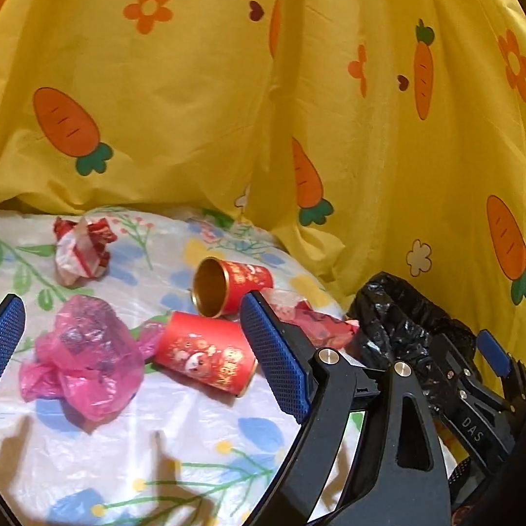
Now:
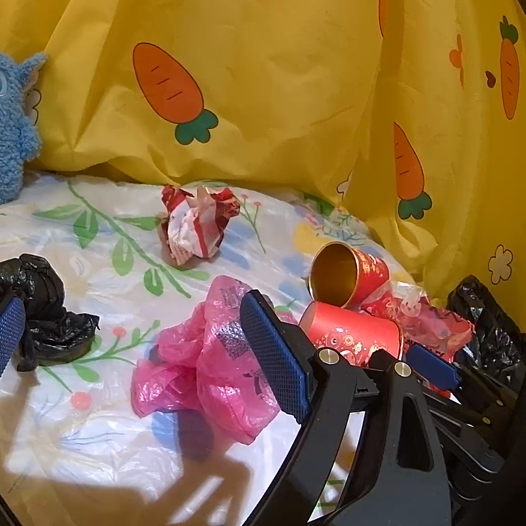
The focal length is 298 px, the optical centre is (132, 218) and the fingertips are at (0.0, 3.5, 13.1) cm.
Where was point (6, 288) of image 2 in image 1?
out of view
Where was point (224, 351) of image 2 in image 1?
[66, 349]
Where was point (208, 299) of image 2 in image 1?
[60, 312]
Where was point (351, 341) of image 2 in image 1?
[204, 344]
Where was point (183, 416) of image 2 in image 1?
[59, 403]
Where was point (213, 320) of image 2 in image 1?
[60, 327]
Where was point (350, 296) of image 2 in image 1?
[222, 306]
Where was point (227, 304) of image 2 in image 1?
[75, 315]
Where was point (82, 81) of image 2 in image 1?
out of view
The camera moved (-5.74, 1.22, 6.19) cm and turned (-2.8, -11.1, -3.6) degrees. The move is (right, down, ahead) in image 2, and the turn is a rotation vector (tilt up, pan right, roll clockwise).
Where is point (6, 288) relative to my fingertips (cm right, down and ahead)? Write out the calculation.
In image 1: out of view, so can't triangulate
Estimated depth ≈ 14.9 cm
Right of the camera ≈ -6.9 cm
Down from the camera ≈ 3.8 cm
From the fingertips = (right, down, depth) − fingertips = (-6.9, 3.8, 14.9) − (0.0, 3.5, 13.1) = (-6.9, 0.3, 1.8) cm
If I closed now, would that point be between the fingertips? no
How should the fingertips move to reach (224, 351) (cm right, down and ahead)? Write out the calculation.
In image 1: (66, 349)
Lens distortion: too large to triangulate
Estimated depth ≈ 12.9 cm
Right of the camera ≈ 4.4 cm
Down from the camera ≈ 6.4 cm
From the fingertips = (right, down, depth) − fingertips = (4.4, 6.4, 12.9) − (0.0, 3.5, 13.1) = (4.4, 2.9, -0.2) cm
If I closed now, would that point be between the fingertips? no
